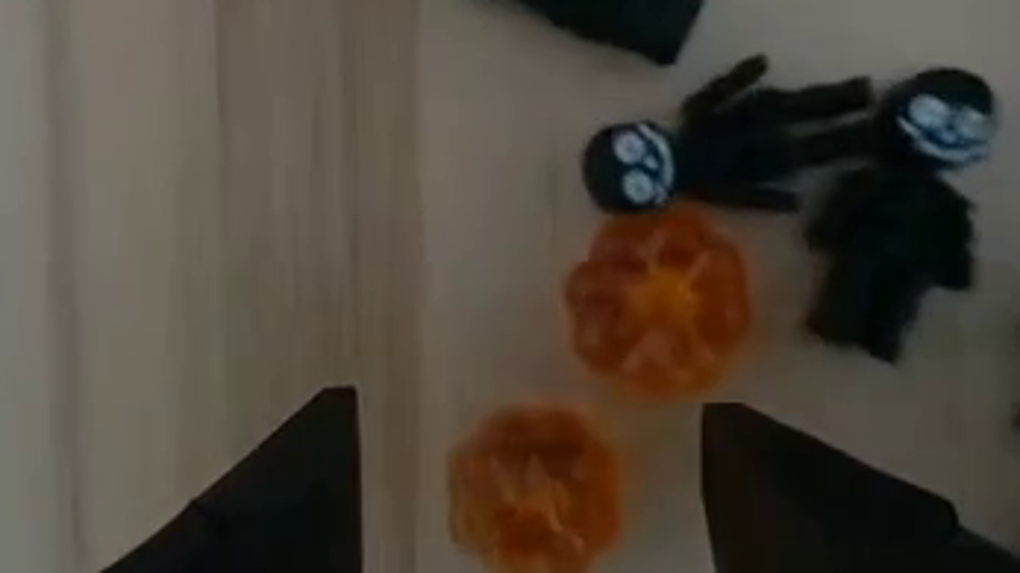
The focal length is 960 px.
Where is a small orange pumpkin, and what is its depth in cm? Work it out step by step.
Pixel: (659, 277)
Edges: (645, 214), (673, 397)
Apparent size = sqrt((673 - 645)^2 + (397 - 214)^2) = 185 px
Physical size ≈ 2.3 cm
Distance from the camera = focal length * physical size / apparent size = 960 * 2.3 / 185 = 11.9 cm
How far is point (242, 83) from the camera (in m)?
0.123
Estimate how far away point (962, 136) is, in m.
0.106
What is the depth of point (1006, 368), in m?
0.118
